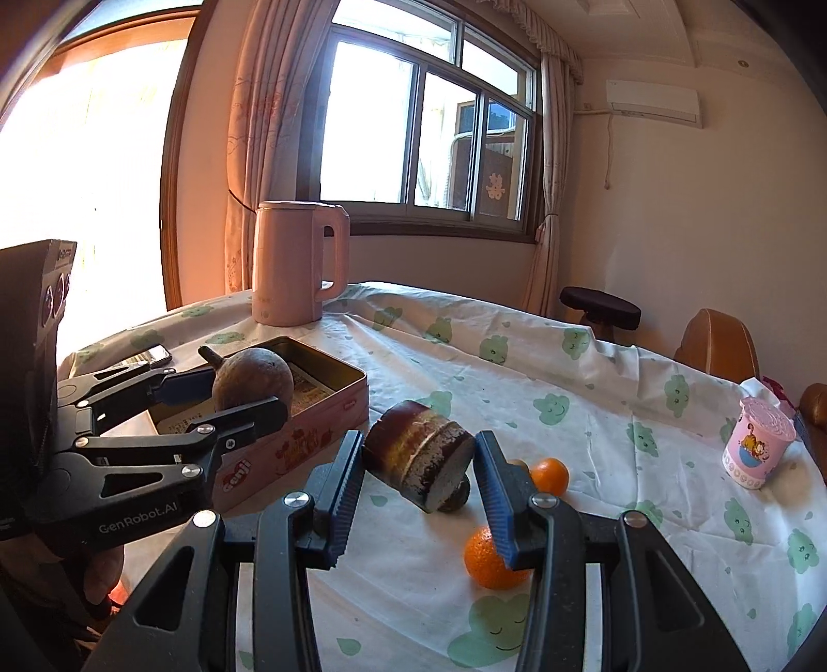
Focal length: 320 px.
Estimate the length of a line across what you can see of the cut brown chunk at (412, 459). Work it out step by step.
Real size ≈ 3.0 cm
Edges: (392, 488), (444, 416)
Size in pixels = √((444 − 392)² + (488 − 416)²) = 89 px
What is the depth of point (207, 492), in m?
0.087
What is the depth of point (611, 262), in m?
2.060
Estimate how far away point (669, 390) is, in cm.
33.4
